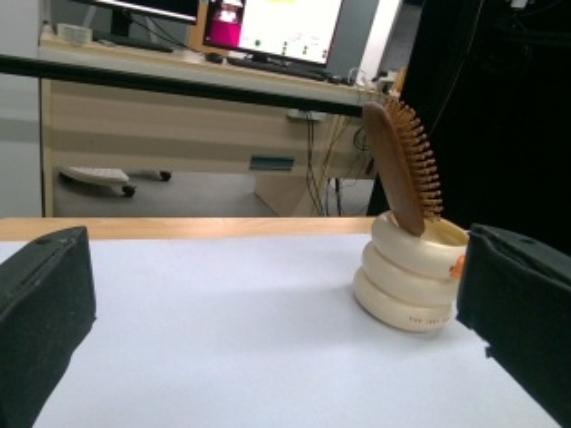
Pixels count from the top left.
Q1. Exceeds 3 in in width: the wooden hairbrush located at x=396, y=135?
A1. nope

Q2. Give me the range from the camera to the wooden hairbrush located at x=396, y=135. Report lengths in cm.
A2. 32.1

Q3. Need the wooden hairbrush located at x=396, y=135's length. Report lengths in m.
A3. 0.117

